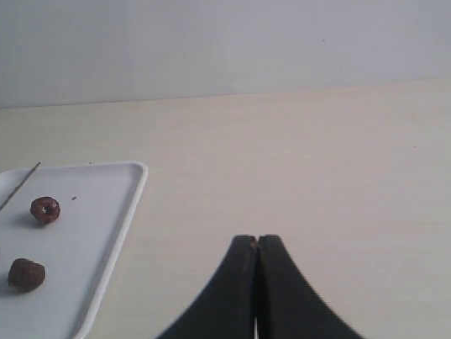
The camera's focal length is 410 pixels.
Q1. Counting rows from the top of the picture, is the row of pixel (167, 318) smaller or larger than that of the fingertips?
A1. Larger.

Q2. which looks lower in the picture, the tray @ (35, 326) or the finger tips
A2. The tray @ (35, 326).

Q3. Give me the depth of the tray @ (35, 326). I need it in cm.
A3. 32.9cm.

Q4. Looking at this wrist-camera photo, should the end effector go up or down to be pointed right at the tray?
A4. Down.

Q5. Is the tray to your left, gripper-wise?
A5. Yes.

